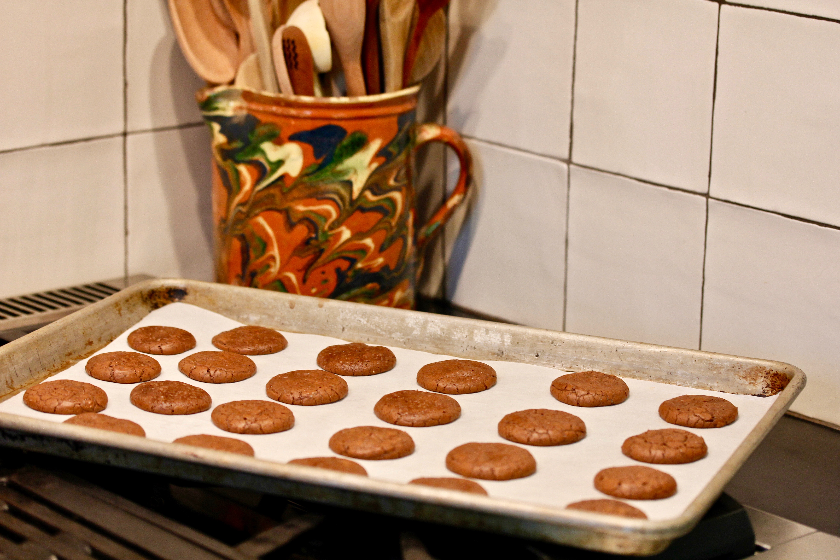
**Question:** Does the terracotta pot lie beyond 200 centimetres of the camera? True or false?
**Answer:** false

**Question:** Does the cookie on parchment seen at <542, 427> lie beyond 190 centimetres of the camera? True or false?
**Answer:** false

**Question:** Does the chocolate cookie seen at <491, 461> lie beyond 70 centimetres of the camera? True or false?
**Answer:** true

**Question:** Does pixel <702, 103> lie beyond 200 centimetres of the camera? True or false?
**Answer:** false

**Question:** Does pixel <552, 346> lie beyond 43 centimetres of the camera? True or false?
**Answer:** true

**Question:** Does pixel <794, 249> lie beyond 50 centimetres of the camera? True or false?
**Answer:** true

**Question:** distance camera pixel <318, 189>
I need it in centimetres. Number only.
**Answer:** 108.6

